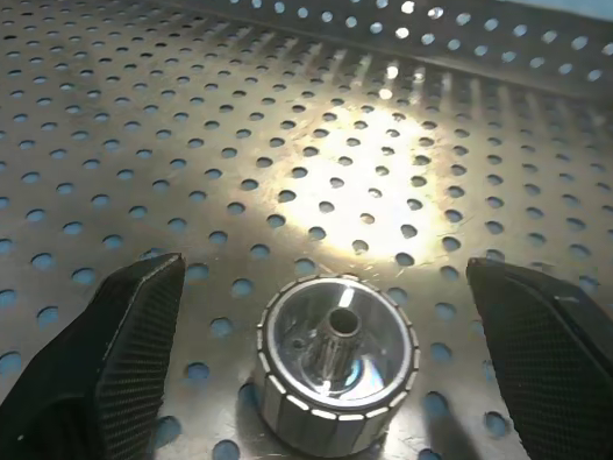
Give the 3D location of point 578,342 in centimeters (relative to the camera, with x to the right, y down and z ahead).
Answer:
(4.1, 1.7, 7.0)

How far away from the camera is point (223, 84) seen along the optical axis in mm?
234

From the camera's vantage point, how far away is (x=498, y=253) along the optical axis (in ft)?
0.57

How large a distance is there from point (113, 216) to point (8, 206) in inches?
1.50

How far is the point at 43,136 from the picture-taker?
188 mm

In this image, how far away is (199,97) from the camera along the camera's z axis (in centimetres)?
22.3

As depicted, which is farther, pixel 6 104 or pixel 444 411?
pixel 6 104

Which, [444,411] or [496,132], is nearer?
[444,411]

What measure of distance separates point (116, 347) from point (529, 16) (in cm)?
26.8

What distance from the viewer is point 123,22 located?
271 mm

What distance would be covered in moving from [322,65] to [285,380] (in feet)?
0.68

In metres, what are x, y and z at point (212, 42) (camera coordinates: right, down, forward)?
(-0.056, -0.111, 0.264)

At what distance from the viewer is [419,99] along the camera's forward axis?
249 mm

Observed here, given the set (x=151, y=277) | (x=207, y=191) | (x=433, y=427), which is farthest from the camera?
(x=207, y=191)

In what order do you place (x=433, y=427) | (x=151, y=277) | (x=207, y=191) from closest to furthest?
(x=151, y=277) → (x=433, y=427) → (x=207, y=191)

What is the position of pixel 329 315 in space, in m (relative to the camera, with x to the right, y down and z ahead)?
(0.005, 0.018, 0.098)

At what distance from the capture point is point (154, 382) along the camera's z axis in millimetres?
81

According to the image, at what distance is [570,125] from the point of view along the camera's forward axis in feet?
0.82

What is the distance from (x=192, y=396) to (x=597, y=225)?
175 millimetres

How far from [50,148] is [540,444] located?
0.19 metres

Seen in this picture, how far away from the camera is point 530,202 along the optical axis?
7.87 inches

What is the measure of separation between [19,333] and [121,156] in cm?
8.5

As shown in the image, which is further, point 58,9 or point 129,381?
point 58,9
